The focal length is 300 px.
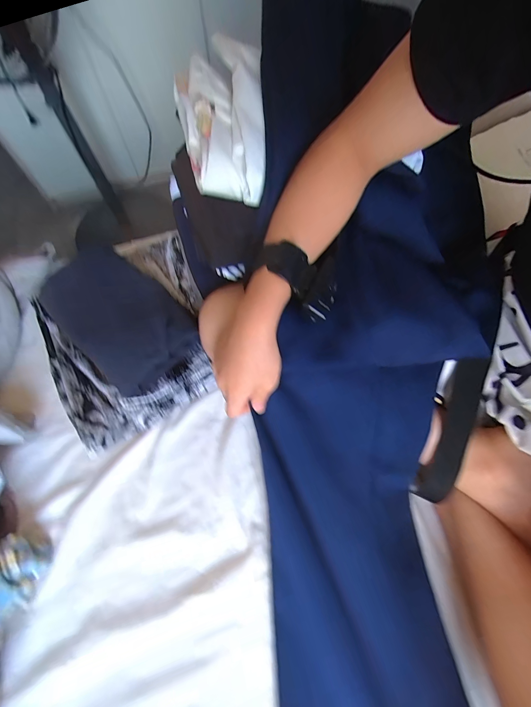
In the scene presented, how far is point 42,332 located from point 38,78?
64.8 cm

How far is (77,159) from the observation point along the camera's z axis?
36.92 inches

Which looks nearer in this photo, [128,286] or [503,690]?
[503,690]

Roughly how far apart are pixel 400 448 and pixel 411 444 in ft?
0.04

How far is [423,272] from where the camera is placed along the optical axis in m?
0.35

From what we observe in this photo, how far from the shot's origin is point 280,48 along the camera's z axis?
0.33 meters

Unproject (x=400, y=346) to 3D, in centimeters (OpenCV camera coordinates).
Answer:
(14.3, -0.8, 31.9)

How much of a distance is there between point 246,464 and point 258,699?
236 millimetres

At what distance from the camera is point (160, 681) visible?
327mm

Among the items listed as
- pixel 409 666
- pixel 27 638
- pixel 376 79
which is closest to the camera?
pixel 376 79

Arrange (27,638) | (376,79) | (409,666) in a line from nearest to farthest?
(376,79)
(409,666)
(27,638)

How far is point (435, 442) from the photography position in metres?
0.35

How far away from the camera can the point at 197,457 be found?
42.0 centimetres

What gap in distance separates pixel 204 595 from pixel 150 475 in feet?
0.51

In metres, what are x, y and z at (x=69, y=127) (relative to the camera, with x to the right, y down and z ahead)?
(-0.528, -0.611, 0.816)

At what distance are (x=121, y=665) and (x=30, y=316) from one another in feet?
1.61

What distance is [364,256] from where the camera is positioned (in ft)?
1.15

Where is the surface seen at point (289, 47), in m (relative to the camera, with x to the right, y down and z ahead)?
(0.026, -0.338, 0.334)

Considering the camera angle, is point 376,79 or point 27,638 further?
point 27,638

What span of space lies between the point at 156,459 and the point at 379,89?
0.48m

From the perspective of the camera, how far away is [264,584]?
14.21 inches

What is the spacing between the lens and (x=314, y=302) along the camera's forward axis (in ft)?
1.05
